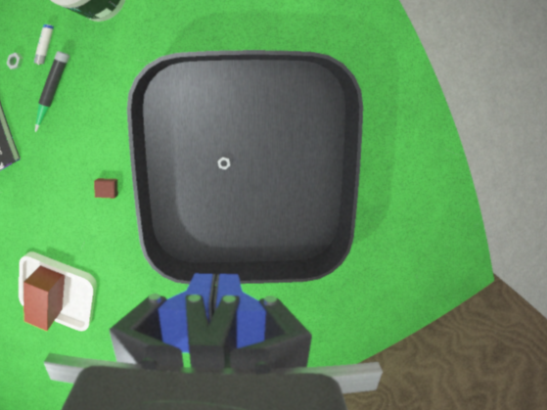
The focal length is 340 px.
Measure how far pixel (233, 111) and the bin located at (270, 173) are from each other.
=> 8.6 cm
depth from camera for the marker located at (51, 85)
=> 33.3 cm
What distance separates the battery located at (43, 44) from the camera?
=> 31.9 cm
is the camera less than 30 cm away from the block located at (106, 188)
=> No
closer one? pixel (185, 164) / pixel (546, 278)
=> Pixel (185, 164)
